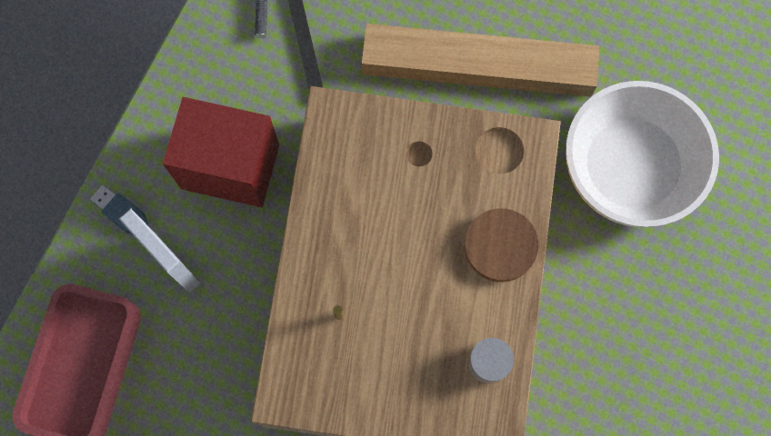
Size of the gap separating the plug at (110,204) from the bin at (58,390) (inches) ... 1.6
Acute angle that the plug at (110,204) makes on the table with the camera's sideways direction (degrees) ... 38
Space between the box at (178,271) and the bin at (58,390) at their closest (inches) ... 1.2
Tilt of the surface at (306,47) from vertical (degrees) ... 90
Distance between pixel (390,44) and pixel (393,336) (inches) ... 7.8
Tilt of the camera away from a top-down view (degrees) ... 14
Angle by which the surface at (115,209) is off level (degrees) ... 0
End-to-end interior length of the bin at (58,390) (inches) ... 3.3
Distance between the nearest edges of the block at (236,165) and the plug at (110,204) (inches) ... 1.1
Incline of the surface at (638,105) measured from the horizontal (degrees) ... 49
